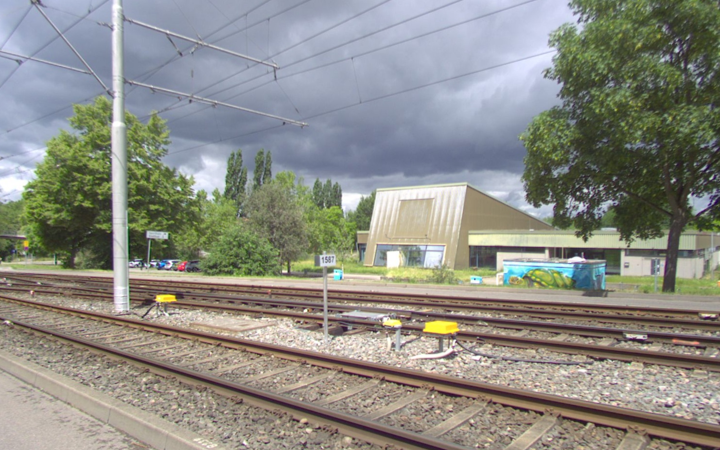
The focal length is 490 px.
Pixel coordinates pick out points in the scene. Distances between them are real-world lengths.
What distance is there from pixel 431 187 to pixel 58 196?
130 ft

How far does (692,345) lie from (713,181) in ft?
33.3

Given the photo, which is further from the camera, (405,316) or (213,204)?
(213,204)

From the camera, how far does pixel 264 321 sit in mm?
9558

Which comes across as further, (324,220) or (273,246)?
(324,220)

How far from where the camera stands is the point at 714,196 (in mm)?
15005

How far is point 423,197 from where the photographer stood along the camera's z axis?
60304 mm

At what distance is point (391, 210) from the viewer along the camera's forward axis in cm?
6278

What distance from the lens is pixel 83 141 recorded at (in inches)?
1660

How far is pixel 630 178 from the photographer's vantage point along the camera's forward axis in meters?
16.1

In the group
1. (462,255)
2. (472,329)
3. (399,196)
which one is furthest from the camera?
(399,196)

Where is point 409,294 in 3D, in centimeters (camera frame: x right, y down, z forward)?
(173, 235, 1694)

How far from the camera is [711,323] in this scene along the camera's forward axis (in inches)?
324

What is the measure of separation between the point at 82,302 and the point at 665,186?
62.0ft

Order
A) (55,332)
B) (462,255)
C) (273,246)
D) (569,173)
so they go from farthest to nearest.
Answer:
(462,255) → (273,246) → (569,173) → (55,332)

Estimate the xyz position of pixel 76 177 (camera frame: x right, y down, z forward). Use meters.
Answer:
(-24.58, -3.94, 41.59)

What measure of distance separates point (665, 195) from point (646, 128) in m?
4.24

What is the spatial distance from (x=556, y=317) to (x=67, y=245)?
174 feet

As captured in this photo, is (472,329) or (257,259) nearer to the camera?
(472,329)

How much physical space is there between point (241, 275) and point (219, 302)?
14414mm

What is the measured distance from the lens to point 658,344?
281 inches

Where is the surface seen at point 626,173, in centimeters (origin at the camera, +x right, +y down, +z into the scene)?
(867, -162, 1616)

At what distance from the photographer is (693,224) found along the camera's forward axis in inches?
612
